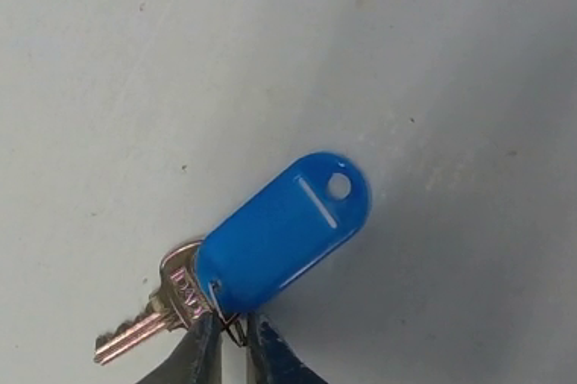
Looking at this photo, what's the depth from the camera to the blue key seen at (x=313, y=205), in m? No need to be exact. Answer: The blue key seen at (x=313, y=205) has a depth from the camera of 0.14 metres.
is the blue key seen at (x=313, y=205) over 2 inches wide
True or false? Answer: false
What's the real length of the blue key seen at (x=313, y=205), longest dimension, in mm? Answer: Measured end to end, the blue key seen at (x=313, y=205) is approximately 49 millimetres.
